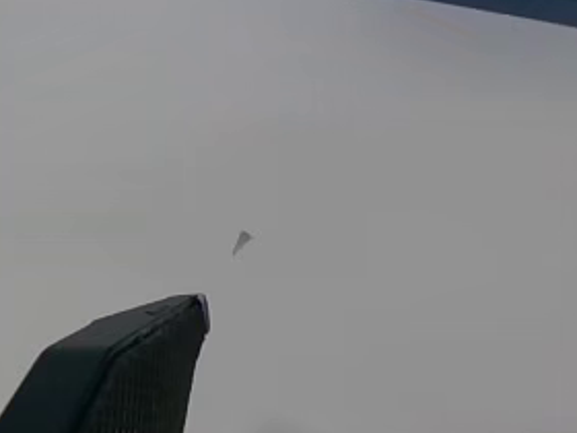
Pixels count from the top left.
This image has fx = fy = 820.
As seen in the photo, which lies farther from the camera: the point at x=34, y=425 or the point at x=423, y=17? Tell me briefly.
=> I'd go with the point at x=423, y=17.
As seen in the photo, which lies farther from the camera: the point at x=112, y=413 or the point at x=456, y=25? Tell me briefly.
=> I'd go with the point at x=456, y=25.
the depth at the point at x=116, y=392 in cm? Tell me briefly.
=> Maybe 7.5 cm.
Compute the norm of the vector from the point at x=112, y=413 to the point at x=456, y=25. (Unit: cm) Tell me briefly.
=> Roughly 18.2 cm in a straight line.
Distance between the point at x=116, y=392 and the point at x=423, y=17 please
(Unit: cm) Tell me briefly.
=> 18.5 cm
